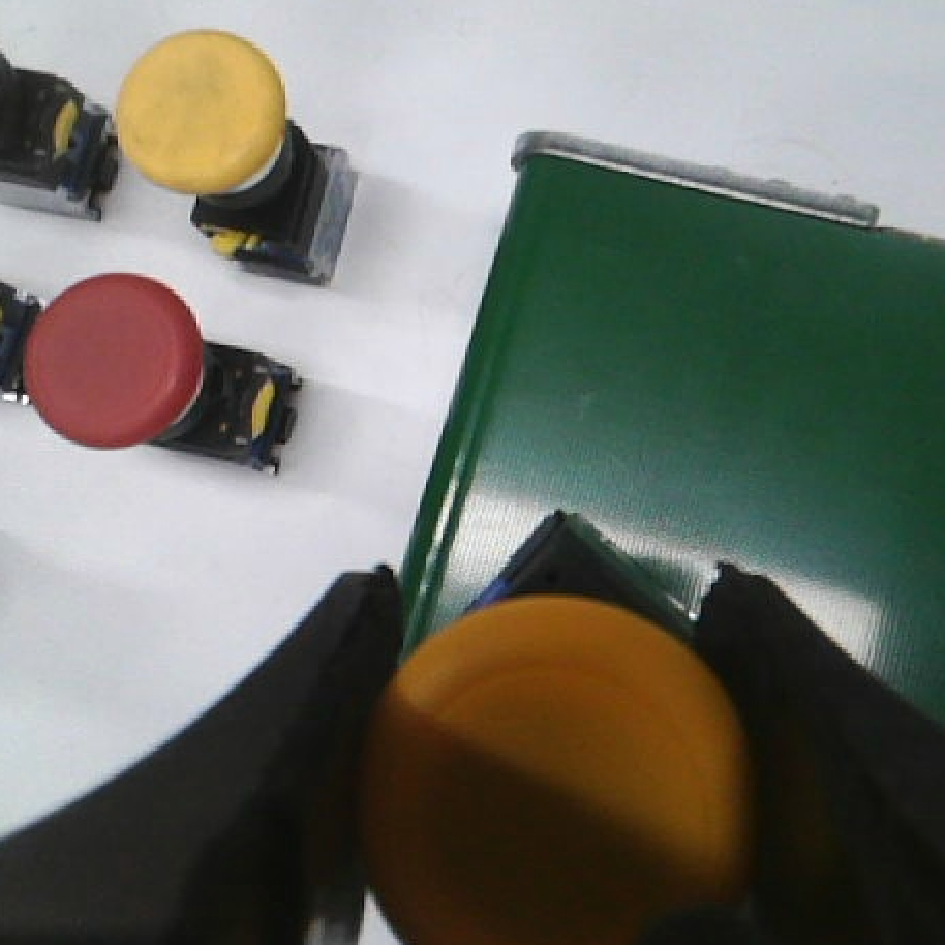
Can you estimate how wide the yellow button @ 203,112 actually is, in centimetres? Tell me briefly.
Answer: The span of the yellow button @ 203,112 from edge to edge is 3.7 centimetres.
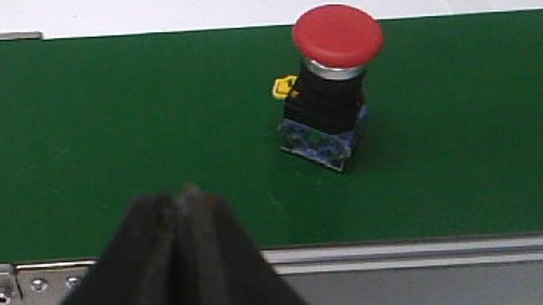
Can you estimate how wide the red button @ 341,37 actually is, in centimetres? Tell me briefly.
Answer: The span of the red button @ 341,37 from edge to edge is 3.8 centimetres.
